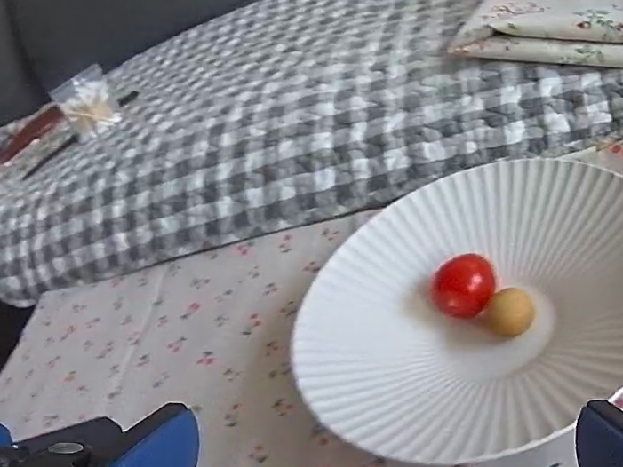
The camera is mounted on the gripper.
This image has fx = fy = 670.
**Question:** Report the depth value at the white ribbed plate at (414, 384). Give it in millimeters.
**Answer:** It's roughly 353 millimetres from the lens.

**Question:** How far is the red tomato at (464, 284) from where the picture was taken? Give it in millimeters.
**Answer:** It's about 368 millimetres away.

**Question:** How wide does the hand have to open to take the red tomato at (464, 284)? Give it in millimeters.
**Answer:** Something like 36 millimetres.

